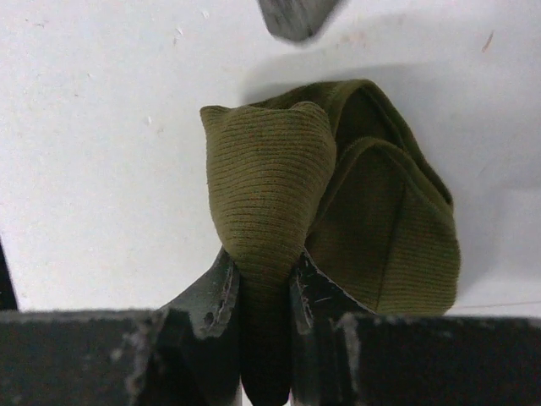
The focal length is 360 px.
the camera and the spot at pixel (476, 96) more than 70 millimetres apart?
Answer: yes
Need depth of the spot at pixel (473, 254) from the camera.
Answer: approximately 169 millimetres
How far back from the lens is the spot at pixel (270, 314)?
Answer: approximately 76 millimetres
